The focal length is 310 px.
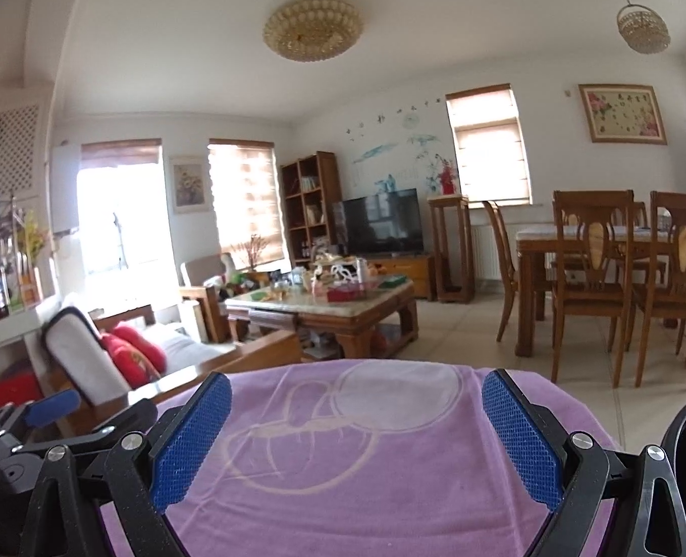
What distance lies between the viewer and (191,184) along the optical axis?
3.68 meters

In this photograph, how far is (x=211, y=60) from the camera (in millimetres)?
2452

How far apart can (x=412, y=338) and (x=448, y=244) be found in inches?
61.60

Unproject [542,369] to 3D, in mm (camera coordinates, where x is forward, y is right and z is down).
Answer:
(1624, 1262, 561)

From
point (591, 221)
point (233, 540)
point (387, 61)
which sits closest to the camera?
point (233, 540)

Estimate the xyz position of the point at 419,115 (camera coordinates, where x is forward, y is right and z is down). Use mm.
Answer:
(3666, 990, -2170)

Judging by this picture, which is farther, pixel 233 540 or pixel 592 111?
pixel 592 111

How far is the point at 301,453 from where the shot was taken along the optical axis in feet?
0.82

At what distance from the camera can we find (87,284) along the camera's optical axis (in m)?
2.62

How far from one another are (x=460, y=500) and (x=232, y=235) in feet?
14.34

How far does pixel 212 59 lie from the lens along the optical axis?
2441mm

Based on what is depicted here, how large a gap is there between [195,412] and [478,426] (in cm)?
24.5

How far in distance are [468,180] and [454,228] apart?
2.262 ft

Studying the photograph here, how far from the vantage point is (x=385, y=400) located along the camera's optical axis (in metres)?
0.31

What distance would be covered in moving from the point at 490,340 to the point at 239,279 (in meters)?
2.72

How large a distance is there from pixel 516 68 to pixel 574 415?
13.575 ft

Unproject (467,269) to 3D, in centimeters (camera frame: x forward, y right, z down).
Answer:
(323.6, 136.1, -11.1)

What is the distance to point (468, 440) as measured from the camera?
0.23 meters

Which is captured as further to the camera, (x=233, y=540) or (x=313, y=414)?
(x=313, y=414)

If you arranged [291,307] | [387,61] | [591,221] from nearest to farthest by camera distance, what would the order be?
[591,221] < [291,307] < [387,61]

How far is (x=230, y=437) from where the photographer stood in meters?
0.28

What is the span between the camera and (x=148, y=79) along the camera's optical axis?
237.9cm

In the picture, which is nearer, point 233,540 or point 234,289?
point 233,540
